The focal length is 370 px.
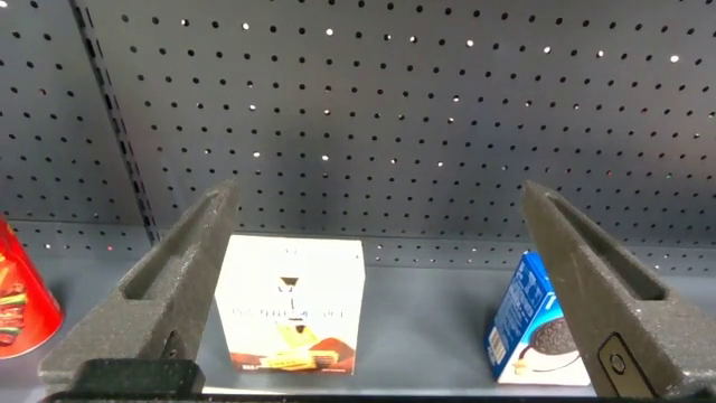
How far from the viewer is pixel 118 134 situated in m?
0.370

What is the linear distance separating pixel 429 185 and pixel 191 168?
264 mm

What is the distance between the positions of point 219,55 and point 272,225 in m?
0.200

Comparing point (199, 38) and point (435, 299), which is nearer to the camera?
point (199, 38)

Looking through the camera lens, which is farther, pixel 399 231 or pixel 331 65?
pixel 399 231

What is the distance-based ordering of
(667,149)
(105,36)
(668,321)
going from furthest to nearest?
(667,149), (105,36), (668,321)

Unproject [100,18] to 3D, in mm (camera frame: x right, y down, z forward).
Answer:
(-217, -153, 306)

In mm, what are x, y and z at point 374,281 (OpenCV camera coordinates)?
(24, 109, 490)

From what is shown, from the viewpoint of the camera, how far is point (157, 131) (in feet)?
1.206

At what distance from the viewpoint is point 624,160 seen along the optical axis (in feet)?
1.352

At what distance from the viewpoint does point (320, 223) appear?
1.470ft

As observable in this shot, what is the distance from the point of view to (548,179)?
0.424 metres

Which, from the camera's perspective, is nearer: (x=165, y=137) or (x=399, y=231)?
(x=165, y=137)

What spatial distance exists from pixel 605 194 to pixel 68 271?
67.1 centimetres

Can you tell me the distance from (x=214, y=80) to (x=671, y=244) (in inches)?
23.94

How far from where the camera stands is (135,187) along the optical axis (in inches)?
16.17

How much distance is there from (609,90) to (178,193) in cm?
46.8

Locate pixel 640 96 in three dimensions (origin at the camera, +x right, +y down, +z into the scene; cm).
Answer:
(28.8, -10.5, 36.7)

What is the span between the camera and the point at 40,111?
35.0cm

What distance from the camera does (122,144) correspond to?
378 mm

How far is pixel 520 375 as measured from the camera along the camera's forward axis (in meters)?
0.386

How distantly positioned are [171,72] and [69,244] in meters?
0.282

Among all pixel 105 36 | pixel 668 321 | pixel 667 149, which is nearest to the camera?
pixel 668 321
